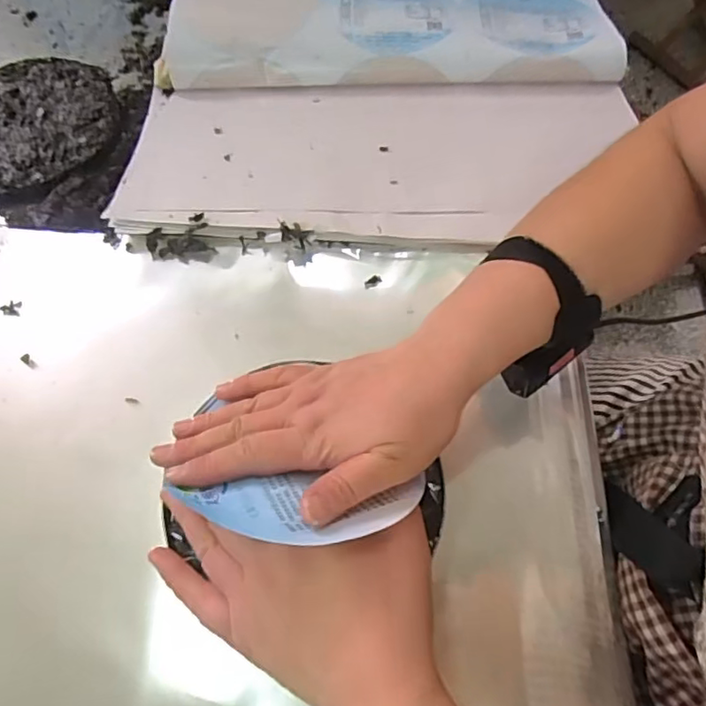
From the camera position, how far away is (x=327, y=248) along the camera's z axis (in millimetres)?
521

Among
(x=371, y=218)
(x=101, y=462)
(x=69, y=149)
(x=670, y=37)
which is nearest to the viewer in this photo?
(x=101, y=462)

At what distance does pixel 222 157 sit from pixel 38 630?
1.355ft

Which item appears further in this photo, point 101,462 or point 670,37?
point 670,37

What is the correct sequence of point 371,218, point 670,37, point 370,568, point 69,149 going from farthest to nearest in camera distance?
point 670,37, point 69,149, point 371,218, point 370,568

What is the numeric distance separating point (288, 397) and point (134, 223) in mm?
271

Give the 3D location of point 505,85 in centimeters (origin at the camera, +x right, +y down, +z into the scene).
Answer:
(16.9, -29.7, 61.5)

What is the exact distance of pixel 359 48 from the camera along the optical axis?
60.3 cm

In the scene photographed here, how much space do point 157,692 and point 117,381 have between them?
0.222 meters

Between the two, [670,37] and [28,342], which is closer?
[28,342]

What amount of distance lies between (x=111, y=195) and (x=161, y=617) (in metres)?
0.380

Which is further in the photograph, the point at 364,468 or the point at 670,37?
the point at 670,37

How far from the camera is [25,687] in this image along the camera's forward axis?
390mm

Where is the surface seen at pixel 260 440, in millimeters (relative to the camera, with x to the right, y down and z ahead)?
(-53, 49, 340)

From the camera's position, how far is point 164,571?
342 millimetres

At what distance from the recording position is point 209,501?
0.329 meters

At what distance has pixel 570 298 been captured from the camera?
1.178 feet

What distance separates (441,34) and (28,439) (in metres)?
0.560

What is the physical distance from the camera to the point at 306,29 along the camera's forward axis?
61.0 centimetres

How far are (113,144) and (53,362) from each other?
0.253 meters

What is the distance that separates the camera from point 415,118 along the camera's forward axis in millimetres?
586

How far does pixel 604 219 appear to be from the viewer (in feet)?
1.117

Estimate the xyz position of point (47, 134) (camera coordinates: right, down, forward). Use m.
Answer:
(-0.330, -0.236, 0.608)
